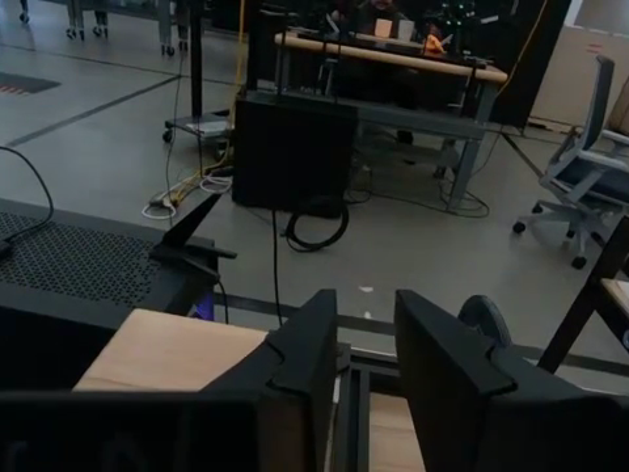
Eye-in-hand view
| less depth (pixel (266, 384) vs pixel (418, 74)) | pixel (266, 384) |
| measured depth of pixel (532, 230) | 8 feet |
| pixel (63, 161) distance from viewpoint | 8 feet |
| real distance pixel (63, 147) to pixel (532, 230) | 10 feet |
| pixel (266, 384) → pixel (131, 196) length | 8 feet |
| foreground pick, pixel (63, 147) vs pixel (131, 196) | pixel (131, 196) |
| pixel (345, 66) camera range | 8 feet |
| pixel (345, 66) distance from pixel (63, 161) | 6 feet |
